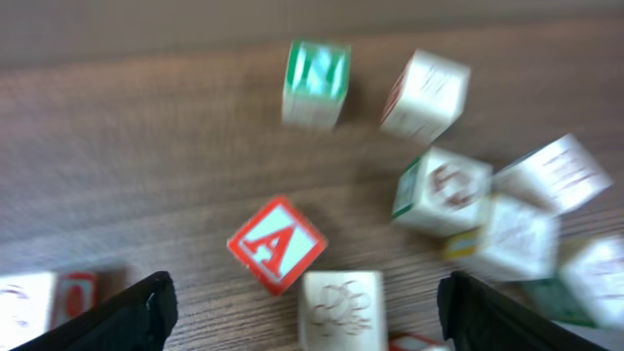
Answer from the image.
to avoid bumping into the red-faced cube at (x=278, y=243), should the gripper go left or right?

Right

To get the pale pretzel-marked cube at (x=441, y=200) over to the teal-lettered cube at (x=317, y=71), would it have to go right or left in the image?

Left

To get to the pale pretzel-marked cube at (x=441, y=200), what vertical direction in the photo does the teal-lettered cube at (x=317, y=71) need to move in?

Down

